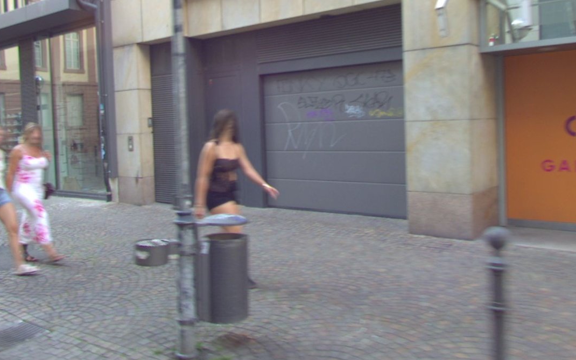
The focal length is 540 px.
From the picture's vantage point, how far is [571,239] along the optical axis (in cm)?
688

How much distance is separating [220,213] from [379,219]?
3.58 metres

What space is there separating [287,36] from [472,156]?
3783 mm

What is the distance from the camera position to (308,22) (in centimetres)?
853

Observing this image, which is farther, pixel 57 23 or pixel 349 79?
pixel 57 23

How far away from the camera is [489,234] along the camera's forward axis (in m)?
7.05

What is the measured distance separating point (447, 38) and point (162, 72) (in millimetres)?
5772

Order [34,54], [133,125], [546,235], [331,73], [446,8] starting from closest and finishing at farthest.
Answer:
[446,8] < [546,235] < [331,73] < [133,125] < [34,54]

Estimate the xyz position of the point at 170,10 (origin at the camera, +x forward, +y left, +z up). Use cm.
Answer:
(344, 77, 108)

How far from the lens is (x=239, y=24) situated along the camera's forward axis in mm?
8869

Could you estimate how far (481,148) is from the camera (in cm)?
665

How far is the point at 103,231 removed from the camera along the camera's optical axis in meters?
8.50

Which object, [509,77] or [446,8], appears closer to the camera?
[446,8]

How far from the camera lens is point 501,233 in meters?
7.10

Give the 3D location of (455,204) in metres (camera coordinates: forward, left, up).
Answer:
(6.69, -2.05, -0.28)

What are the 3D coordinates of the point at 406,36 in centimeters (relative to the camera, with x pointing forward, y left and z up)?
(679, -151, 179)

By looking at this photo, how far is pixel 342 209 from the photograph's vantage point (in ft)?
28.3

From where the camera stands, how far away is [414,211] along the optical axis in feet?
23.1

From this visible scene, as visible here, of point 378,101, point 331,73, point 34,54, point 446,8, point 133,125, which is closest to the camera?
point 446,8

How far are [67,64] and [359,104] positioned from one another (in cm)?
790

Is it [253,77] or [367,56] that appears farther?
[253,77]

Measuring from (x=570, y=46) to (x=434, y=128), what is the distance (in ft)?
6.39

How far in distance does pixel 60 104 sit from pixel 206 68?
4.75 metres
